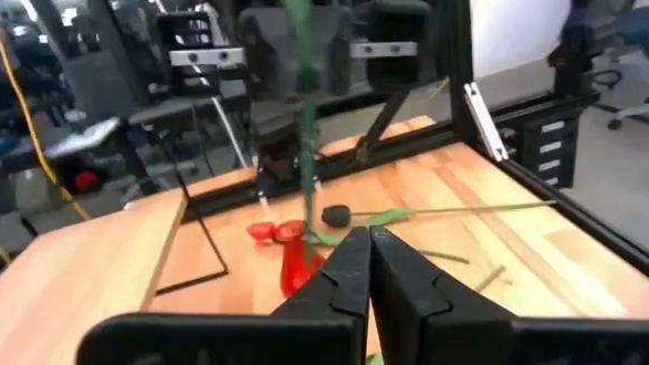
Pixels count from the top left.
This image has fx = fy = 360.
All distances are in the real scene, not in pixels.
What's the length of the vector from the spot at pixel column 207, row 123 to the spot at pixel column 148, row 321? Answer: roughly 1.011 metres
the depth at the spot at pixel column 511, row 201? Answer: I'd estimate 0.522 metres.
How much distance separates the camera from the spot at pixel column 44, row 84? Answer: Estimated at 3.021 metres.
Work out how far the spot at pixel column 148, row 321 is from the camera's viewpoint. Answer: Depth: 0.036 metres.
